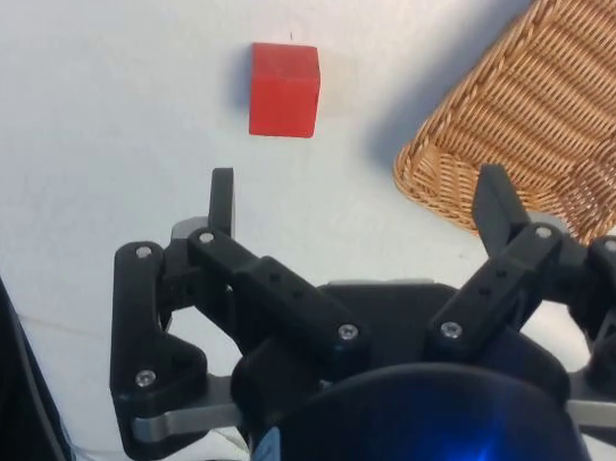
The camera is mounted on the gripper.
Need depth of the red cube from the camera. In m, please. 0.494m
Can I get the width of the red cube? In m, please. 0.049m
